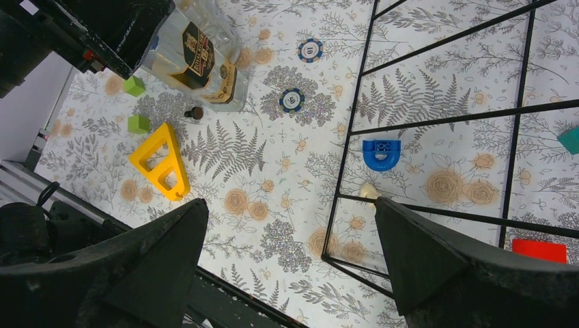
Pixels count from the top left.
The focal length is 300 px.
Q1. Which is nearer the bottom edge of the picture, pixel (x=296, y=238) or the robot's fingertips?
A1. pixel (x=296, y=238)

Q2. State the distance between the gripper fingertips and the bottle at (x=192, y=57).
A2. 268 millimeters

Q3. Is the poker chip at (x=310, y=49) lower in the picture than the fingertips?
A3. no

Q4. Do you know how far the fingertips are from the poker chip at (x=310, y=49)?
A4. 366 millimeters

